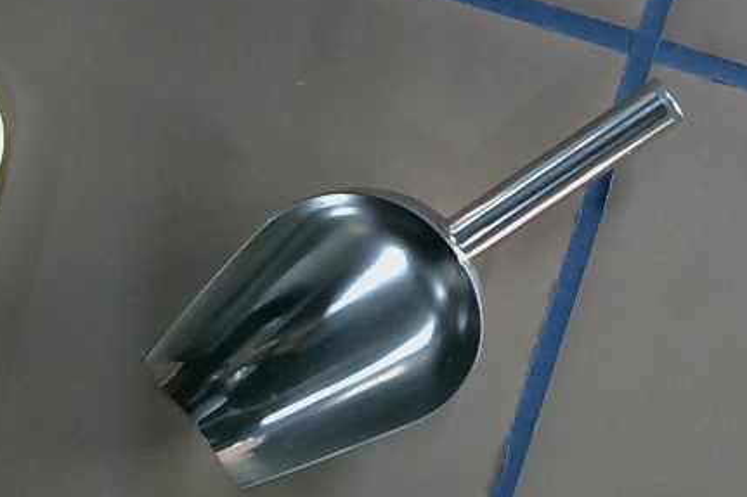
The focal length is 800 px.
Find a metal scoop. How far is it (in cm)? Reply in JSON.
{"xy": [335, 333], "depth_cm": 31.2}
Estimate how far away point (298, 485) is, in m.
0.349
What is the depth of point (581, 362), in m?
0.346
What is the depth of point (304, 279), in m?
0.307
